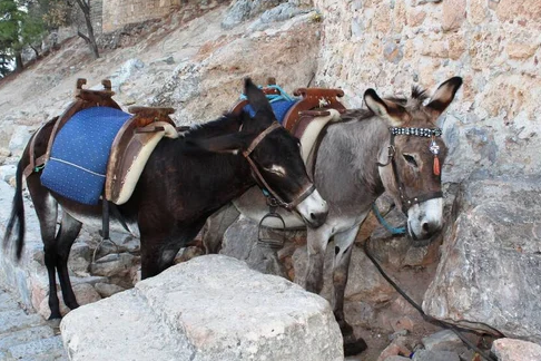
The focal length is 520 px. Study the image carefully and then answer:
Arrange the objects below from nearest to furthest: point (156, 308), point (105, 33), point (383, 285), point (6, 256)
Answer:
point (156, 308) < point (383, 285) < point (6, 256) < point (105, 33)

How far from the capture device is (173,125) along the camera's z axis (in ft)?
11.1

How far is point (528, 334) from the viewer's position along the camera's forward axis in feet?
8.05

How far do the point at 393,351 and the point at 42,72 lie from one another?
23040 mm

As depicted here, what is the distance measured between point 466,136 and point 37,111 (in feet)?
39.7

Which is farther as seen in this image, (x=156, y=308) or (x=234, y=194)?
(x=234, y=194)

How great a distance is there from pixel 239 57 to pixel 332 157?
13.3 ft

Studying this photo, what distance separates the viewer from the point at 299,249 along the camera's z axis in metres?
4.02

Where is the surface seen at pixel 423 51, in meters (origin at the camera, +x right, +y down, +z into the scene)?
(1.24, -1.04, 4.18)

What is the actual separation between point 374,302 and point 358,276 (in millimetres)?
204

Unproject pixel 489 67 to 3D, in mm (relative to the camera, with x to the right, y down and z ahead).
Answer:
(1481, -765, 3494)

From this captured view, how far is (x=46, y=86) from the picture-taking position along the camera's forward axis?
68.7ft

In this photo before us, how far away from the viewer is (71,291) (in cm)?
392

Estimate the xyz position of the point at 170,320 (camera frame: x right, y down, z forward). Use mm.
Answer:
(-371, 520, 1964)

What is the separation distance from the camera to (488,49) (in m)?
3.50

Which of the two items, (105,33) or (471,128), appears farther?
(105,33)

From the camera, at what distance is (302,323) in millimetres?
1818

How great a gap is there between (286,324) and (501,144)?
2277mm

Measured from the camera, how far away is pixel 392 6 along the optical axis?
460 cm

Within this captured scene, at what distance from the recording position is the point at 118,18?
24.5 m

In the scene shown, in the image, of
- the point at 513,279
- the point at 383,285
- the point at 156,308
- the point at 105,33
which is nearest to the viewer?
the point at 156,308

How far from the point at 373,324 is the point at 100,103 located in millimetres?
2535

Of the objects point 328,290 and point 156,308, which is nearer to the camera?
point 156,308
